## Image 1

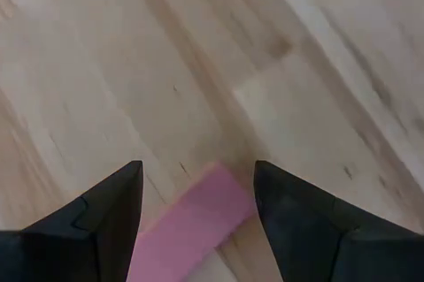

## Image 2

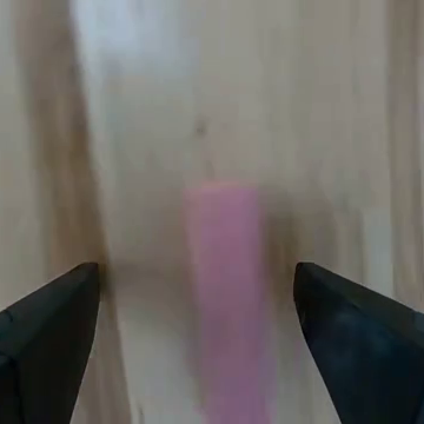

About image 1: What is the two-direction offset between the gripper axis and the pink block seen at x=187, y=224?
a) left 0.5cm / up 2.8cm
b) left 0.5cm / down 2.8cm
b) left 0.5cm / down 2.8cm
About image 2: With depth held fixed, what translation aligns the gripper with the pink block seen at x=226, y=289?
Right 0.8cm / down 0.5cm.
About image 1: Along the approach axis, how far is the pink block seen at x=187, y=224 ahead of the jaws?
0.6cm.
